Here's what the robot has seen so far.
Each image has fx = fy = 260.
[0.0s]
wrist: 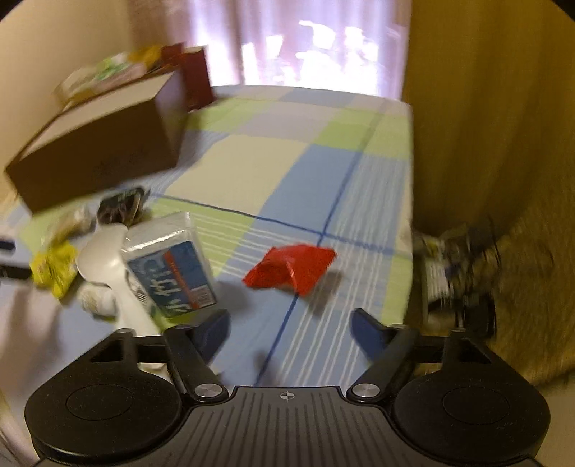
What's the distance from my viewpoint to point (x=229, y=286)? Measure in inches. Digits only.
9.6
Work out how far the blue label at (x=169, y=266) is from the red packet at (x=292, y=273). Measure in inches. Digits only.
3.6
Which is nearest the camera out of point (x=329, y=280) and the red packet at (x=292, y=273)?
red packet at (x=292, y=273)
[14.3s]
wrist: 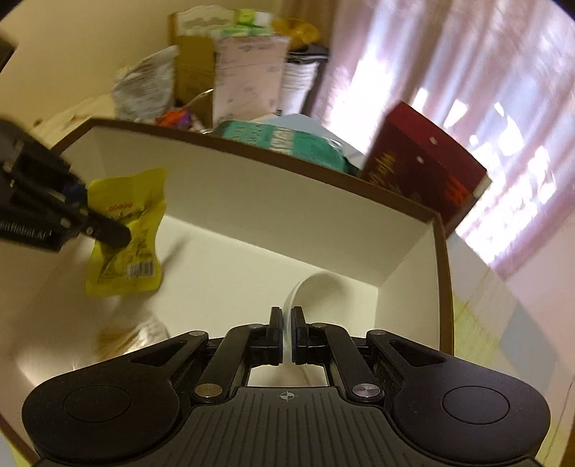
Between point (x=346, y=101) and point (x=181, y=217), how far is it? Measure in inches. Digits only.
50.7
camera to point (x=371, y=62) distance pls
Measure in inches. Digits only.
39.2
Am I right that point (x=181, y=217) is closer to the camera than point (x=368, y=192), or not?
no
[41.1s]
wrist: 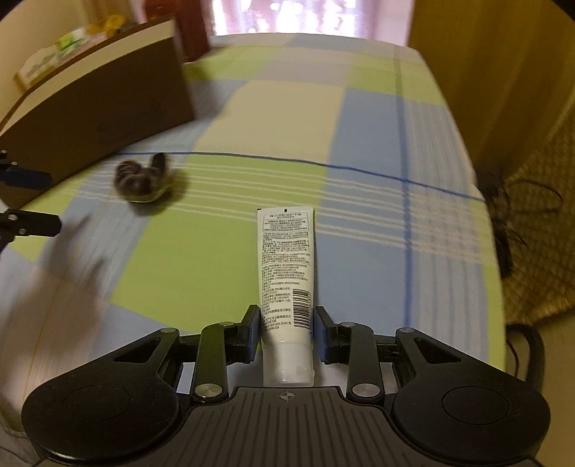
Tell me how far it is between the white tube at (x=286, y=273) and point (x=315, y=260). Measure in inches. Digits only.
1.8
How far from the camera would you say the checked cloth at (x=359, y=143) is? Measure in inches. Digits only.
10.3
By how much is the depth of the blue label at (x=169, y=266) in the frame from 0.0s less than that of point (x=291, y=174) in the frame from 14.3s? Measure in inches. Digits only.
1.3
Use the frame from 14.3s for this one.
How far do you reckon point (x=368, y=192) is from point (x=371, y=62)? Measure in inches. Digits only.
47.4
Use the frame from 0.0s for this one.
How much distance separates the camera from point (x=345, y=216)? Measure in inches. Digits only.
11.6
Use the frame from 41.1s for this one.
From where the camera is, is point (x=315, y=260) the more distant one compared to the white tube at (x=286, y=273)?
yes
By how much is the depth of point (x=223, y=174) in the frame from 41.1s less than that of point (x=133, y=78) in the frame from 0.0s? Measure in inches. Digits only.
33.6
